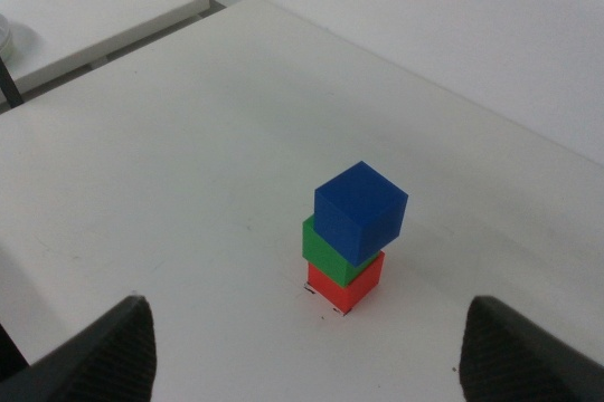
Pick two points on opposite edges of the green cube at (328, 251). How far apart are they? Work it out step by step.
True size ≈ 5.8 cm
Opposite edges: (303, 237), (362, 271)
Size in the image = √((362 - 303)² + (271 - 237)²) = 68 px
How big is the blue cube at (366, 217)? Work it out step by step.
True size ≈ 7.0 cm
Opposite edges: (327, 182), (391, 240)
Size in the image = √((391 - 327)² + (240 - 182)²) = 86 px
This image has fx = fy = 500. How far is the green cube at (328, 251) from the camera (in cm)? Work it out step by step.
Depth = focal length × true size / size in the image = 500 × 5.8 / 68 = 42.6 cm
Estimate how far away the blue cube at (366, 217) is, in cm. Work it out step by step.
Depth = focal length × true size / size in the image = 500 × 7.0 / 86 = 40.7 cm
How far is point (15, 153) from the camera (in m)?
0.63
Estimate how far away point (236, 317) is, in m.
0.47
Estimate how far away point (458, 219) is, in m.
0.55
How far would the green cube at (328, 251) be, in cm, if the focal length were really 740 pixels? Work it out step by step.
Depth = focal length × true size / size in the image = 740 × 5.8 / 68 = 63.1 cm
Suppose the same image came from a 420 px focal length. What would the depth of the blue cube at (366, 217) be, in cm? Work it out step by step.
Depth = focal length × true size / size in the image = 420 × 7.0 / 86 = 34.2 cm
